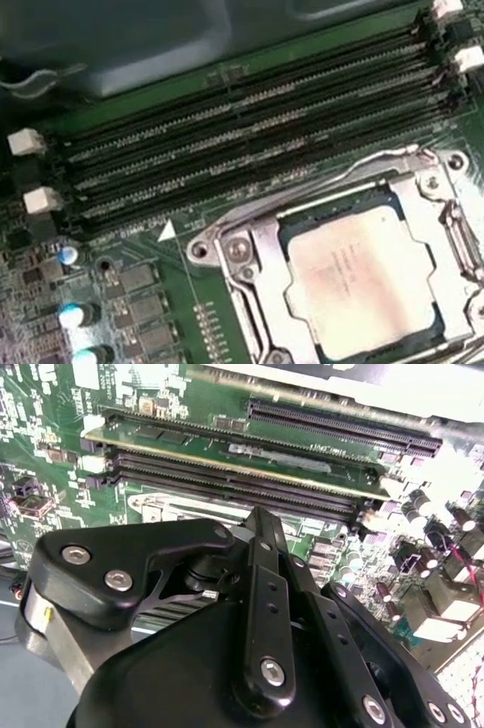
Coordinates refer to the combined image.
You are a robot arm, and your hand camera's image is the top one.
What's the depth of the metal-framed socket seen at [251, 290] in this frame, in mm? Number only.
181
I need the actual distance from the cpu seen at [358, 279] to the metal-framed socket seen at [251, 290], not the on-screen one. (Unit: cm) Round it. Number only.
4
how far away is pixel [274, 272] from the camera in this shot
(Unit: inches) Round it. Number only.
7
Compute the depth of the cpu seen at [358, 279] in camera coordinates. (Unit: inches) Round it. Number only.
7
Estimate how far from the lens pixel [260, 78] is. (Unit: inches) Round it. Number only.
8
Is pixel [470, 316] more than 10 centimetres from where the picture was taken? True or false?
True.
